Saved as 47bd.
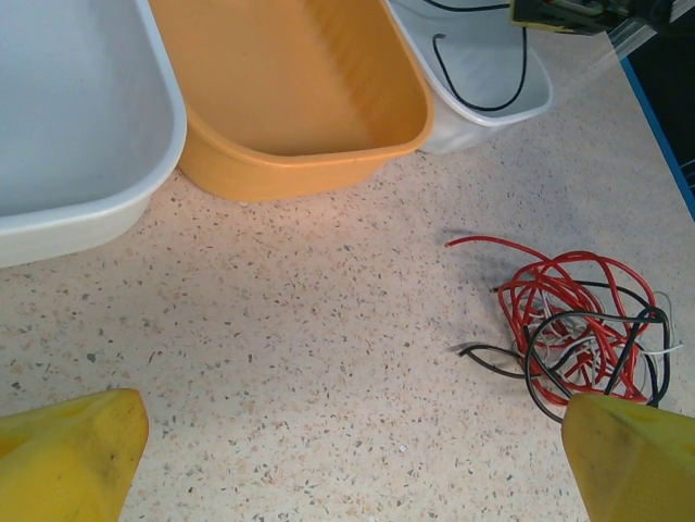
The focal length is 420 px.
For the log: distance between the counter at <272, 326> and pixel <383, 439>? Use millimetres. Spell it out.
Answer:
ninety-two millimetres
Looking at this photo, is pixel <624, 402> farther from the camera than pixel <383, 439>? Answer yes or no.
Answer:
no
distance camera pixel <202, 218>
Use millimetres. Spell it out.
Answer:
two hundred thirty-nine millimetres
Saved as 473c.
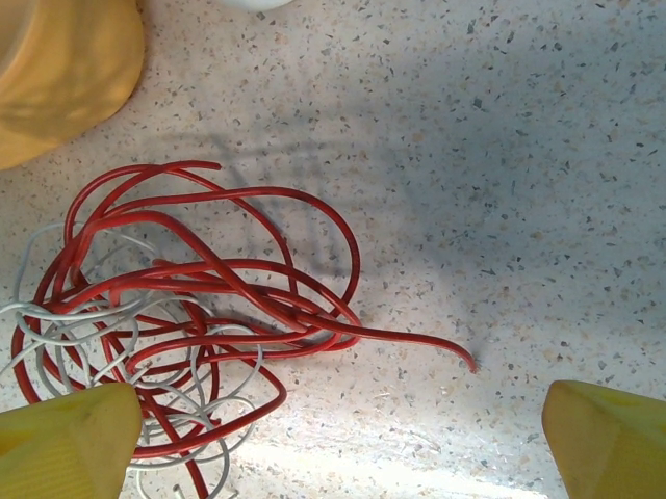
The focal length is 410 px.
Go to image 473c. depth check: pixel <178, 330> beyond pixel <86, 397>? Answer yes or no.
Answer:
yes
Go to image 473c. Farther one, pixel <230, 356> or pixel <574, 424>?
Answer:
pixel <230, 356>
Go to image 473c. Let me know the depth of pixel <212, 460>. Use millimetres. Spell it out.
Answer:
one hundred ninety-five millimetres
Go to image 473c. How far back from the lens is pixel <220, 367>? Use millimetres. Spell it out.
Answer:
one hundred ninety-seven millimetres
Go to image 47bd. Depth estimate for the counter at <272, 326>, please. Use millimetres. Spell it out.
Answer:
two hundred thirty-five millimetres
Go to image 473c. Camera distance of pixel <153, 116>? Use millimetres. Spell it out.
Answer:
two hundred twelve millimetres
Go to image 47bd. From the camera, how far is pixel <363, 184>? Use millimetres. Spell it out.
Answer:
three hundred eight millimetres
